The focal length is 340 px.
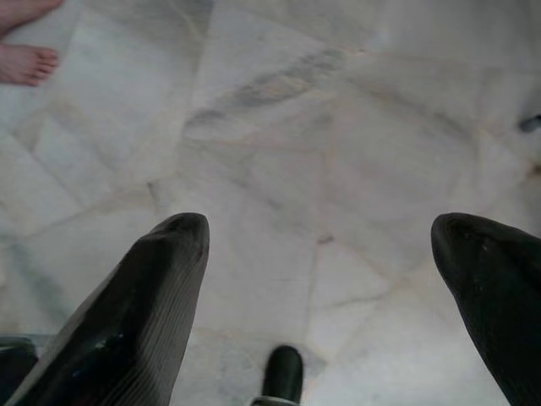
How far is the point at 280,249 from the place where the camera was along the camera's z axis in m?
0.686

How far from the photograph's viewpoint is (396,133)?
78.2cm

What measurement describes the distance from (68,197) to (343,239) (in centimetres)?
60.4

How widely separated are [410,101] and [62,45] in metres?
0.855

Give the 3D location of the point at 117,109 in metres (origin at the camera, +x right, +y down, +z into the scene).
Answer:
(-0.346, -0.208, 0.812)

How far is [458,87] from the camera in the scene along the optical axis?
82.7cm

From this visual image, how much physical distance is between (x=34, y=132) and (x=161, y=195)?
0.368 meters

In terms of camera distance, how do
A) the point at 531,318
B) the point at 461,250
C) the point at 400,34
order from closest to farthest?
the point at 531,318 < the point at 461,250 < the point at 400,34

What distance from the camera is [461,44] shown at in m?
0.850

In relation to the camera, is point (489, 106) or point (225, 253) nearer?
point (225, 253)

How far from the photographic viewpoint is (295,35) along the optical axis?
82.8 cm

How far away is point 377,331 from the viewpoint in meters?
0.644

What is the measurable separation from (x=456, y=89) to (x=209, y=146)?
1.983 feet

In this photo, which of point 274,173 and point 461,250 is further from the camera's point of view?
point 274,173

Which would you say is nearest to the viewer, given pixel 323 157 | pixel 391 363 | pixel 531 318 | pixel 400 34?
pixel 531 318

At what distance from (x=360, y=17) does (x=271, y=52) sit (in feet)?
0.794

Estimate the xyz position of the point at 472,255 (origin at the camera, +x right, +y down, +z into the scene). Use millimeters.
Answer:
(47, 13, 79)

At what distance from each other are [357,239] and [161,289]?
0.651m

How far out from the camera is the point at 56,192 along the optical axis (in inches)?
30.74

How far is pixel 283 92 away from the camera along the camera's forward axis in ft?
2.568

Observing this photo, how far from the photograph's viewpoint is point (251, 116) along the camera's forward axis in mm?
765

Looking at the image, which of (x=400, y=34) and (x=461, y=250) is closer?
(x=461, y=250)

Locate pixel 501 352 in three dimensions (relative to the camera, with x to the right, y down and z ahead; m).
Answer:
(0.049, 0.032, 0.072)
